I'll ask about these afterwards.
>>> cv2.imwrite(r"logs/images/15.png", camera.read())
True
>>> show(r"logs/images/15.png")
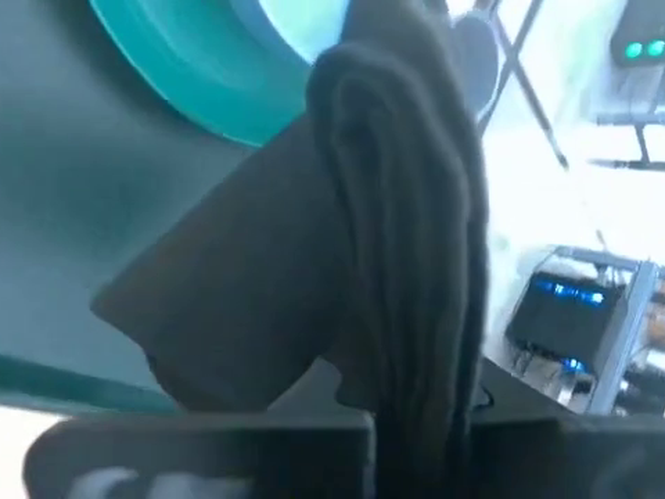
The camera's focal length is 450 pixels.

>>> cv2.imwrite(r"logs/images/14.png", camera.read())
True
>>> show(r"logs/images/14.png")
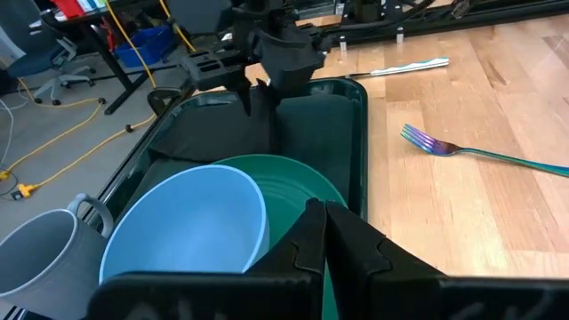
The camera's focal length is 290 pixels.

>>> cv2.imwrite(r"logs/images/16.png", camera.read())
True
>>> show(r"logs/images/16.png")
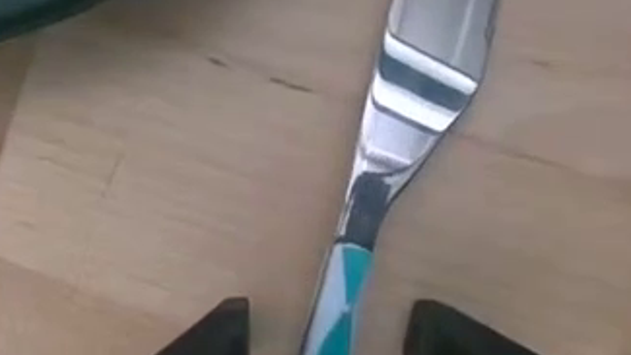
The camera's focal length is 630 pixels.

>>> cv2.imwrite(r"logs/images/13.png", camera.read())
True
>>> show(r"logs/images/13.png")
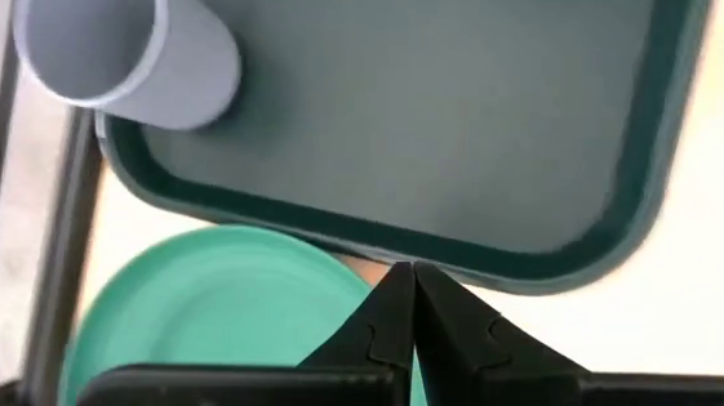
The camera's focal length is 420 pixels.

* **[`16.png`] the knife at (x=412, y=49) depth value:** 4.2 inches
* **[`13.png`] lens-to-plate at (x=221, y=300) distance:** 11.3 inches
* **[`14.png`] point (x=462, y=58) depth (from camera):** 18.3 inches
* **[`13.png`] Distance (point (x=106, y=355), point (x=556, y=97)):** 13.5 inches
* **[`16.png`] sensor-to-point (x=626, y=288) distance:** 4.2 inches
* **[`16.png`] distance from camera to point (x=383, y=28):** 4.3 inches
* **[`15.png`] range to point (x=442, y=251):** 3.0 inches
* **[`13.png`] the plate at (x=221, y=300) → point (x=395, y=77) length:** 7.5 inches
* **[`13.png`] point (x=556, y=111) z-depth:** 10.0 inches
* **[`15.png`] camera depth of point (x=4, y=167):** 9.3 inches
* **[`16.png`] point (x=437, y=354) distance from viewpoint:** 3.6 inches
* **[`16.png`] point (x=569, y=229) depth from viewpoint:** 4.2 inches
